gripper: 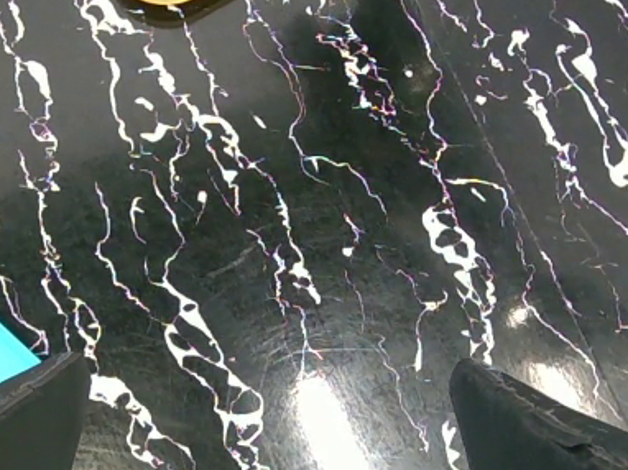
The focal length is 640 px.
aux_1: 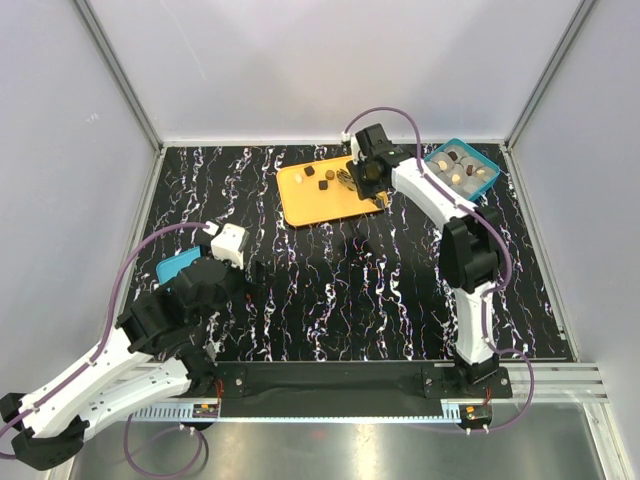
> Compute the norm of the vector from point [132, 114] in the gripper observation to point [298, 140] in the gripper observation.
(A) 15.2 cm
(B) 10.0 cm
(B) 10.0 cm
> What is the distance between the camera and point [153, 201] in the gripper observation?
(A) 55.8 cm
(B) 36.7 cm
(B) 36.7 cm
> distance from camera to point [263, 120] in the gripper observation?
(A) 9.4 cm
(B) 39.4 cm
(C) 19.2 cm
(B) 39.4 cm
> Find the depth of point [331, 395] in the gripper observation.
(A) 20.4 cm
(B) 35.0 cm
(B) 35.0 cm
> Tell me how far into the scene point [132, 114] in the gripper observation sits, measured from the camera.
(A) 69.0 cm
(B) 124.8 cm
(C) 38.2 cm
(C) 38.2 cm
